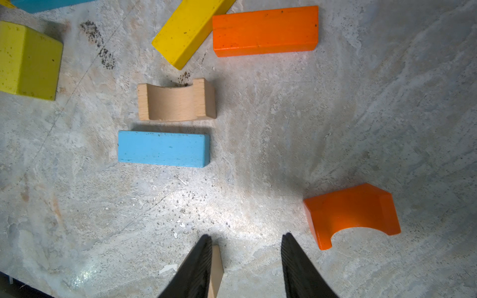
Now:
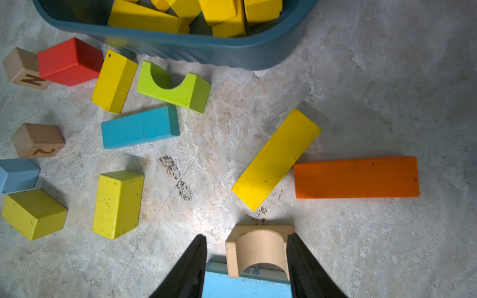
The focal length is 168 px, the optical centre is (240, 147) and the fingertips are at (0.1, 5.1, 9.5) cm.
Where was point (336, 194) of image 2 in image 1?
[249, 43]
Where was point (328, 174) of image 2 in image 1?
[243, 23]
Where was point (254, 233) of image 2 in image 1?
[173, 90]
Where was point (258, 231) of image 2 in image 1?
[177, 88]
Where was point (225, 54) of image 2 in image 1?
out of view
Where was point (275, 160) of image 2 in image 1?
[194, 11]
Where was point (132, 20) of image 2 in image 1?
out of view
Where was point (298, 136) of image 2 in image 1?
out of view
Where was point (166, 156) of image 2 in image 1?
[88, 22]
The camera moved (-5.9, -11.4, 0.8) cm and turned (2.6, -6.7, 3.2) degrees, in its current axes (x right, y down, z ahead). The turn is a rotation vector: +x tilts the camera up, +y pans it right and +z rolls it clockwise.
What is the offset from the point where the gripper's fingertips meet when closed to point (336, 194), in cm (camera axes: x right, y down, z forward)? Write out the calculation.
Match in image 1: (249, 43)
Lens distortion: small
Corrected for the turn = (249, 43) rotated by (-2.6, 6.7, -3.2) degrees = (263, 51)
Parallax in y = 51 − 194 = -143 px
Pixels from centre = 51 − 147 = -96 px
Depth = (focal length × move down − pixels from centre × move ahead) ÷ parallax = (168 × (-11.4) − (-96) × 0.8) ÷ (-143) = (-1915.2 − (-76.8)) ÷ (-143) = -1838.4 ÷ (-143) = 12.9 cm
Right of the camera ≈ 7.4 cm
Down from the camera ≈ 3.4 cm
Offset = (right, down, depth) − fingertips = (7.4, 3.4, 12.9) − (0.1, 5.1, 9.5) = (7.3, -1.7, 3.4) cm
Would closing now pinch that exact spot? no
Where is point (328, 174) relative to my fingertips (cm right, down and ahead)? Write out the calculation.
Match in image 1: (243, 23)
Lens distortion: small
Corrected for the turn = (243, 23) rotated by (-2.6, 6.7, -3.2) degrees = (256, 33)
Parallax in y = 33 − 174 = -141 px
Pixels from centre = 33 − 147 = -114 px
Depth = (focal length × move down − pixels from centre × move ahead) ÷ parallax = (168 × (-11.4) − (-114) × 0.8) ÷ (-141) = (-1915.2 − (-91.2)) ÷ (-141) = -1824 ÷ (-141) = 12.9 cm
Right of the camera ≈ 6.7 cm
Down from the camera ≈ 1.9 cm
Offset = (right, down, depth) − fingertips = (6.7, 1.9, 12.9) − (0.1, 5.1, 9.5) = (6.6, -3.2, 3.4) cm
Would closing now pinch that exact spot? no
